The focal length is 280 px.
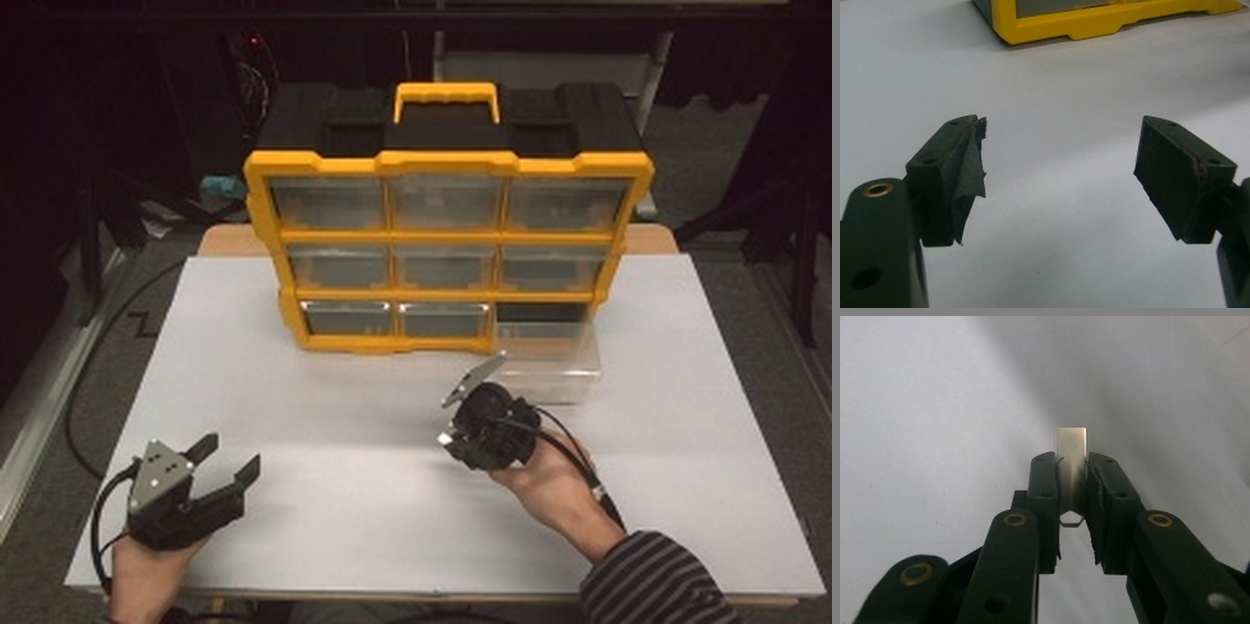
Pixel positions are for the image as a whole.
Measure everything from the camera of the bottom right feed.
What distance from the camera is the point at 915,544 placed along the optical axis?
0.136 meters

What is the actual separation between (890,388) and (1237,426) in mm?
187

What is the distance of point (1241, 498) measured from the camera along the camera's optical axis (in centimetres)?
13.6

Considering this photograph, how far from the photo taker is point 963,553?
134 millimetres

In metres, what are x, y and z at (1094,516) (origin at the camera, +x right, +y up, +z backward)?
(0.016, -0.015, -0.089)

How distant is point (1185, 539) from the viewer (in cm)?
6.5

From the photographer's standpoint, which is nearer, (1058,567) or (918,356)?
(1058,567)

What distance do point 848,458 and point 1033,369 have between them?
0.354 ft

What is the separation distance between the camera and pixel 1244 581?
0.195ft

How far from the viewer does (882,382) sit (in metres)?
0.153

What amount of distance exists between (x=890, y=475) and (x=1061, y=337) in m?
0.118

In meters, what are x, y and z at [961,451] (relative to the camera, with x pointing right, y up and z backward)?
(-0.043, 0.010, -0.144)

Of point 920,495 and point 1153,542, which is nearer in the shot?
point 1153,542

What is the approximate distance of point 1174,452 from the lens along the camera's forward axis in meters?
0.142

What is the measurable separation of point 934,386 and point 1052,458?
9.1cm

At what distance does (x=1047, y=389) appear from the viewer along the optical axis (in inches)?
5.91

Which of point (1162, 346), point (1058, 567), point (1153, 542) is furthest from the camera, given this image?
point (1162, 346)
